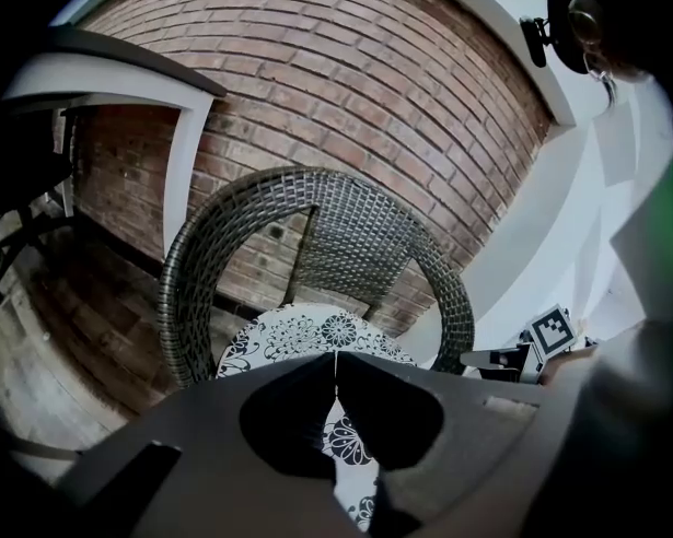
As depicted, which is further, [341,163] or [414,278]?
[414,278]

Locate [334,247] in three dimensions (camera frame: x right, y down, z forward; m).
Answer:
(-0.005, -0.046, 0.355)

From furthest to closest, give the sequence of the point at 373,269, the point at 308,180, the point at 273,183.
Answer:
the point at 373,269 → the point at 308,180 → the point at 273,183

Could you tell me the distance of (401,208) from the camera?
37.7cm

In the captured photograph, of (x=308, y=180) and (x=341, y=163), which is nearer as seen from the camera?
(x=308, y=180)

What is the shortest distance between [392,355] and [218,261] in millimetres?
384

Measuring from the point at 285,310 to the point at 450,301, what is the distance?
38.8 centimetres

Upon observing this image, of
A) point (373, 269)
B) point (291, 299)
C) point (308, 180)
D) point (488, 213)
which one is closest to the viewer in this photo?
point (308, 180)

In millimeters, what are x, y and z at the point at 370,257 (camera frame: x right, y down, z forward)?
(81, -28, 390)

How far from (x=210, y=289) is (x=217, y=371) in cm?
10.8

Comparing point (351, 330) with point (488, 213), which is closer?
point (351, 330)

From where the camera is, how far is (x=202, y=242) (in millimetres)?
141

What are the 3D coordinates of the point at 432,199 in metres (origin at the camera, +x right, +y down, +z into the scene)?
(0.291, -0.211, 0.436)

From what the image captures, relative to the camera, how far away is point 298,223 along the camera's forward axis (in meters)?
0.466

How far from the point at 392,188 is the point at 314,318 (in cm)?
39.8

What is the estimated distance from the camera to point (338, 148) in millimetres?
366

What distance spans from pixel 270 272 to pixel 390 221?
16.40 inches

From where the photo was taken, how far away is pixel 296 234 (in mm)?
483

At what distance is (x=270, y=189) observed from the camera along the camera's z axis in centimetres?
22.0

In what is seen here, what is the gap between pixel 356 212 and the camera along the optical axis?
0.349 meters

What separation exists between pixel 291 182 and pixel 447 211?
18.78 inches

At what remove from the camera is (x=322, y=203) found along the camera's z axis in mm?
302

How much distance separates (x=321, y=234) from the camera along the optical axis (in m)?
0.328
